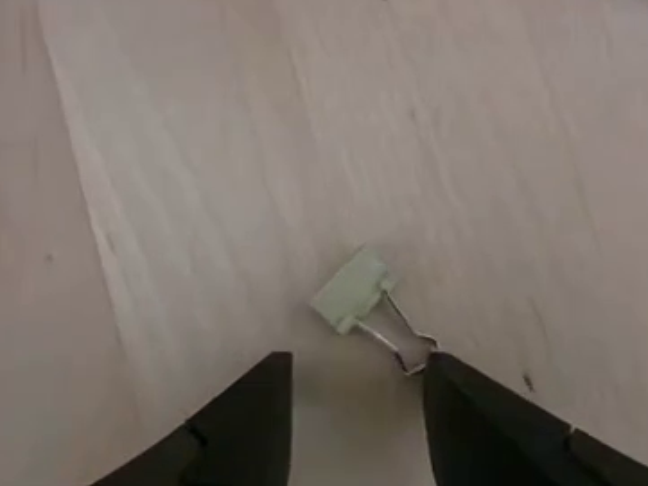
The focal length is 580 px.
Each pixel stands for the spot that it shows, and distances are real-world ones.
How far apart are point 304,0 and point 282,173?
35mm

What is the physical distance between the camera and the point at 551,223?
112 mm

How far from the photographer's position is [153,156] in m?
0.116

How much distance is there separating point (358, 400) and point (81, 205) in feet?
0.220

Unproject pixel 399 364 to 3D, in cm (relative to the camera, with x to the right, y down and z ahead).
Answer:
(1.4, 2.3, 11.0)

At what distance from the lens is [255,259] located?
0.371 feet

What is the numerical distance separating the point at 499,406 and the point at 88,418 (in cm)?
7.8

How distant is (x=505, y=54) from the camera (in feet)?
0.381

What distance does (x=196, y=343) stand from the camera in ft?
0.366

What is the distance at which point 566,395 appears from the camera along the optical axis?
0.355ft

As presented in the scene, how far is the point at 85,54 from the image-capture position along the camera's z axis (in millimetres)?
119

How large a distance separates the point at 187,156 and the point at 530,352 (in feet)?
0.250

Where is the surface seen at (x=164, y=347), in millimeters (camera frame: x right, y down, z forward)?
(-31, 20, 112)

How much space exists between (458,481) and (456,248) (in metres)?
0.044

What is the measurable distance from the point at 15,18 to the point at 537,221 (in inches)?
4.46

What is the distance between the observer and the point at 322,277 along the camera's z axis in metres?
0.112

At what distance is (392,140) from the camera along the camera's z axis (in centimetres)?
11.5

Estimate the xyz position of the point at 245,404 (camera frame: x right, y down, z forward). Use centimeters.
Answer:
(-1.1, 2.2, 7.8)
